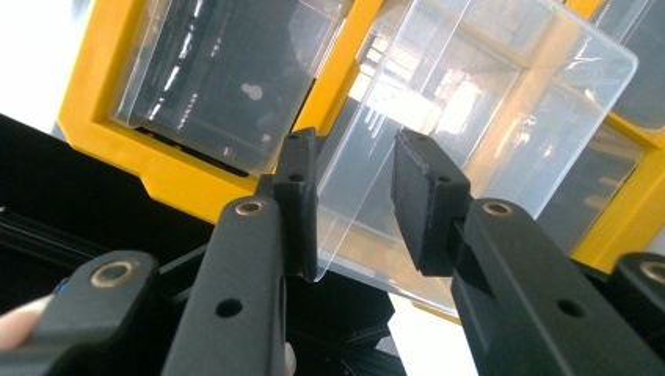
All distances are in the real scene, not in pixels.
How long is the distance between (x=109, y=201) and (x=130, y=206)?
0.220 ft

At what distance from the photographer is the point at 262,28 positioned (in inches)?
6.41

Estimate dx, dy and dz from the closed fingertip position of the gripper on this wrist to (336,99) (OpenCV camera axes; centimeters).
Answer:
(-0.3, -3.8, 5.8)

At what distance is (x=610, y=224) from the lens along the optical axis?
197 mm

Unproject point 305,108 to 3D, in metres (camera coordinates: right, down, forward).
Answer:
(-0.013, -0.039, 0.166)

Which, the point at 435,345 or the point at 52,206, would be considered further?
the point at 52,206

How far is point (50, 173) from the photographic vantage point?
1046mm

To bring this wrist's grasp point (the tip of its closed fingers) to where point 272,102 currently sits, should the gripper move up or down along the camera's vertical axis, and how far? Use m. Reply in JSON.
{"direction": "up", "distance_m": 0.039}

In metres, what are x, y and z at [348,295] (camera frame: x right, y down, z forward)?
(0.062, 0.396, 1.256)

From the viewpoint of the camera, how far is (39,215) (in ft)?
3.496

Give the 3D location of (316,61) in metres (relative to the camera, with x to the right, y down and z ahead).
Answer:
(-0.008, -0.063, 0.168)

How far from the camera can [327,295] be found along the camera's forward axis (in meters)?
1.245

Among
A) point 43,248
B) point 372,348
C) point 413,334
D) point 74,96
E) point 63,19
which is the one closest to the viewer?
point 74,96

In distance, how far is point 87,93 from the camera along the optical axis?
0.150 m

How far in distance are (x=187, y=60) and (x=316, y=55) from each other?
0.062 meters

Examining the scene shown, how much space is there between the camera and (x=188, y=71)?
0.164 meters

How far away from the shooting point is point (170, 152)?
16.4 centimetres

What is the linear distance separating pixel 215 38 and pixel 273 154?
0.202 ft

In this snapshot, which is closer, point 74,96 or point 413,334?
point 74,96

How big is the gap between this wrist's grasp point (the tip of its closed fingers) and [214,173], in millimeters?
87

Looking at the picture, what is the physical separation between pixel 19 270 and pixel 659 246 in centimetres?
143.6

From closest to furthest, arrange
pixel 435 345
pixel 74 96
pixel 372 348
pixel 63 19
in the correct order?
pixel 74 96 < pixel 435 345 < pixel 63 19 < pixel 372 348

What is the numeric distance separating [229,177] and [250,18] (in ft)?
0.254

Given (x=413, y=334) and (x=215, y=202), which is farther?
(x=413, y=334)

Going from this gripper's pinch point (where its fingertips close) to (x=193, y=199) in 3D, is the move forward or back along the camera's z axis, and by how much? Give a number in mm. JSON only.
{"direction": "forward", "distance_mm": 59}

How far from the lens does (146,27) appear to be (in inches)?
5.87
